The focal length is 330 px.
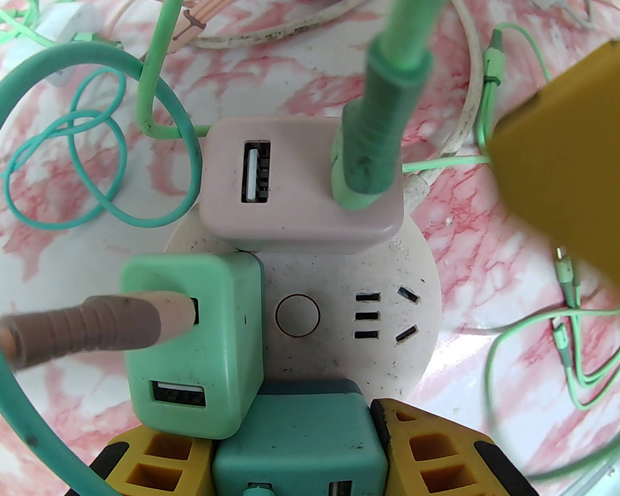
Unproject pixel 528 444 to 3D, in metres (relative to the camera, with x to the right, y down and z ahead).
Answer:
(0.142, 0.125, 0.147)

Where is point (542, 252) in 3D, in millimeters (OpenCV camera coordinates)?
(124, 2, 145)

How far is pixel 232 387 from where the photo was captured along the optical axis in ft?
0.199

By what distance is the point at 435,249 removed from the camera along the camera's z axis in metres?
0.141

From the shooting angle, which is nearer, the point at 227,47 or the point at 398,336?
the point at 398,336

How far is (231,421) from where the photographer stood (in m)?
0.060

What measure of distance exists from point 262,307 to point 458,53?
0.525ft

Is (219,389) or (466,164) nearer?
(219,389)

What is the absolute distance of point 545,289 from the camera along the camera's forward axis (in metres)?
0.145

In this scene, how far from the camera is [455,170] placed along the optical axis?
141 mm

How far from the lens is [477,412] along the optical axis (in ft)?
0.470

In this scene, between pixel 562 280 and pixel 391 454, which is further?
pixel 562 280

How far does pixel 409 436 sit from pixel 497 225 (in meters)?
0.115

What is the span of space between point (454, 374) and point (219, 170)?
138 mm

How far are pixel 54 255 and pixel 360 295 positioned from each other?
0.146 metres

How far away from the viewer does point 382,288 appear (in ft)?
0.351

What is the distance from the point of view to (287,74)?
0.136 m
